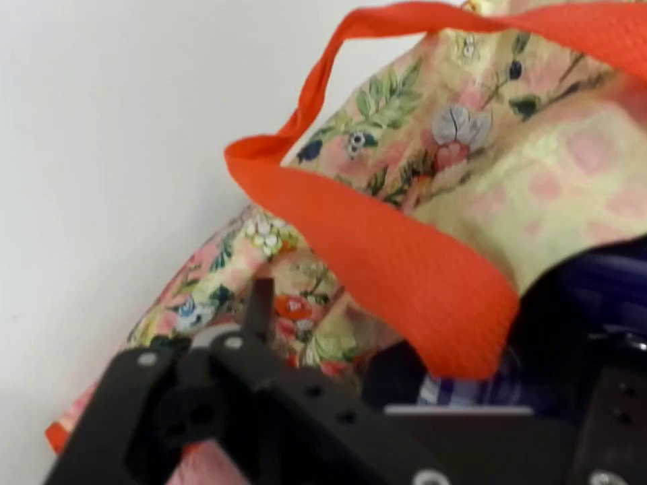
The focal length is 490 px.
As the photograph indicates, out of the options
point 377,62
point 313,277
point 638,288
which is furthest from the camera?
point 377,62

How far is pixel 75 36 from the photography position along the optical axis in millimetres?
288

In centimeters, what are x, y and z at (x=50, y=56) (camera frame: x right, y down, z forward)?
(-16.1, -11.0, 28.7)

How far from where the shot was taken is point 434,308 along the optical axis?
0.422 ft

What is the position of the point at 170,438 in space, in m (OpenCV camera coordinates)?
(-0.035, 0.045, 0.111)

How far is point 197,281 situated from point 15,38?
0.600ft

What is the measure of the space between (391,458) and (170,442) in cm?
6.0

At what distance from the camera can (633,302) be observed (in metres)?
0.120

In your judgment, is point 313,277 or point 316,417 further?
point 313,277

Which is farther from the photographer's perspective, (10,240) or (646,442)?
(10,240)

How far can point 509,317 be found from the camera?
0.128 m

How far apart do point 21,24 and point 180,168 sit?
0.392 ft

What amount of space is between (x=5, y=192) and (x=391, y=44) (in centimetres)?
27.4

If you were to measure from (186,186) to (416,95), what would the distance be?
7.33 inches

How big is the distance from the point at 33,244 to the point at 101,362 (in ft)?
0.313

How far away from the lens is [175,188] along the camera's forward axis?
1.087 ft

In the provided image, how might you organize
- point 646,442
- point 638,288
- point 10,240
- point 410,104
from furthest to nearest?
point 10,240, point 410,104, point 638,288, point 646,442

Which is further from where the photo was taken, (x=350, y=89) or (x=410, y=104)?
(x=350, y=89)

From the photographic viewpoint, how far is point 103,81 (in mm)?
299

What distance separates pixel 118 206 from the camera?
32.2cm

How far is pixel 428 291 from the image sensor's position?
0.129 meters

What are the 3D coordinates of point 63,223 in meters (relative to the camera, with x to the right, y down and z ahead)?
(-0.167, -0.012, 0.313)

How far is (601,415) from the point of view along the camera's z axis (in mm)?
88
